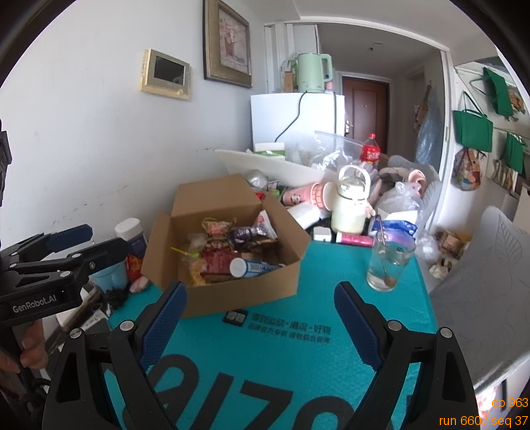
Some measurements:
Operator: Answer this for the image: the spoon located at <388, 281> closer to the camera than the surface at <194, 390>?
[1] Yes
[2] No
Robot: [2] No
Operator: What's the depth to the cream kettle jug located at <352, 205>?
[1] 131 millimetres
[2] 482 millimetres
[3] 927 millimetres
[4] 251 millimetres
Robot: [2] 482 millimetres
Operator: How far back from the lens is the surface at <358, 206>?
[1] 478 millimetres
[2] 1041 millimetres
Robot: [1] 478 millimetres
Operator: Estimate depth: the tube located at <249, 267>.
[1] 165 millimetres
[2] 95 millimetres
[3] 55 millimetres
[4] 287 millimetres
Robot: [4] 287 millimetres
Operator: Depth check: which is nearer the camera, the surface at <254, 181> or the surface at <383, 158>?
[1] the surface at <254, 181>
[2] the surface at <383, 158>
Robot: [1] the surface at <254, 181>
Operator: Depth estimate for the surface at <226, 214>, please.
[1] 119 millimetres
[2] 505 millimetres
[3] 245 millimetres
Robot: [2] 505 millimetres
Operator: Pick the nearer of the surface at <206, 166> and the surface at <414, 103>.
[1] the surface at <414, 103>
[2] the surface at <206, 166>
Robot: [2] the surface at <206, 166>
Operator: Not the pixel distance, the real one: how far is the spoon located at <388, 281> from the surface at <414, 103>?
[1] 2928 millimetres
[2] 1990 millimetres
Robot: [1] 2928 millimetres
